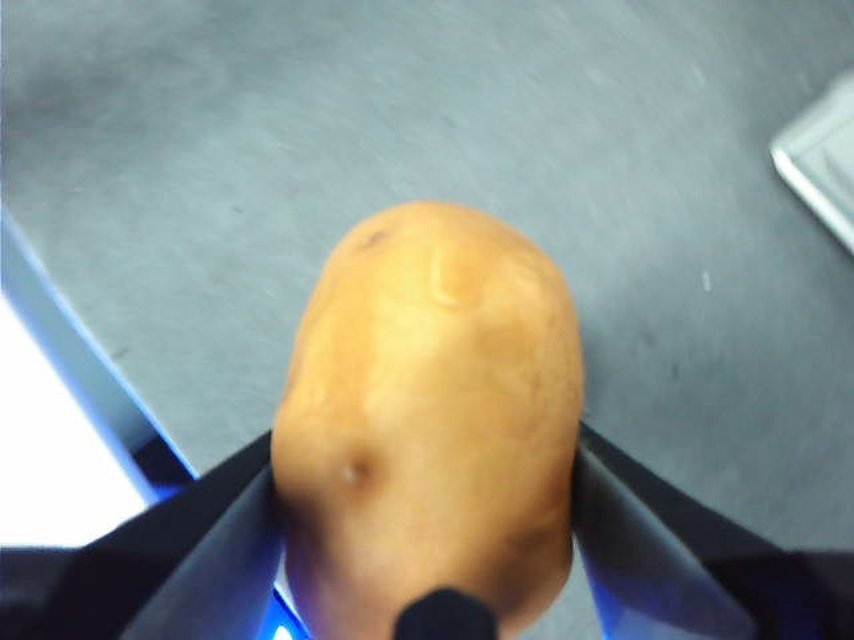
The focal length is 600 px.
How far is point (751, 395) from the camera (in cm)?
37.3
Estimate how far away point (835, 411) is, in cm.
37.6
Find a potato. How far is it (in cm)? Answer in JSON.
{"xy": [434, 414], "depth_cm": 8.9}
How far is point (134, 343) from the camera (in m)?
0.35
